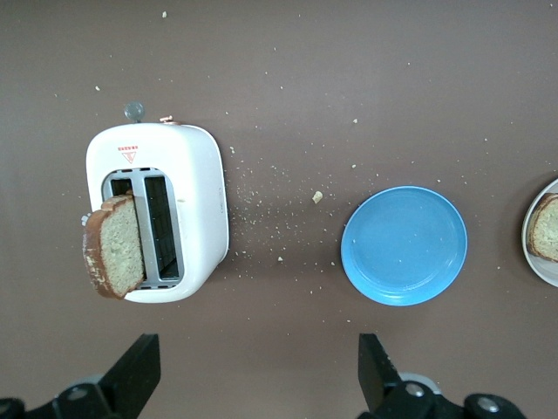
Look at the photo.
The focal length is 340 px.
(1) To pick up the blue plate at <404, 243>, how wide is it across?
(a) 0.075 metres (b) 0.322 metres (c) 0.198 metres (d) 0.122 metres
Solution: (c) 0.198 metres
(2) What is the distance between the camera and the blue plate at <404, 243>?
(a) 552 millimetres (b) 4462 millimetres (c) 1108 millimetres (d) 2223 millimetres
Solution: (a) 552 millimetres
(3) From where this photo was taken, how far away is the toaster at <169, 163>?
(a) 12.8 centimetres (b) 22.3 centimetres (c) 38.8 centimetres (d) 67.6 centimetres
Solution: (c) 38.8 centimetres
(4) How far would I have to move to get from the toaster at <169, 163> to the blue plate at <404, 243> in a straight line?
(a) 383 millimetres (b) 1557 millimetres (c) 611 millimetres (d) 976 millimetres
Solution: (a) 383 millimetres
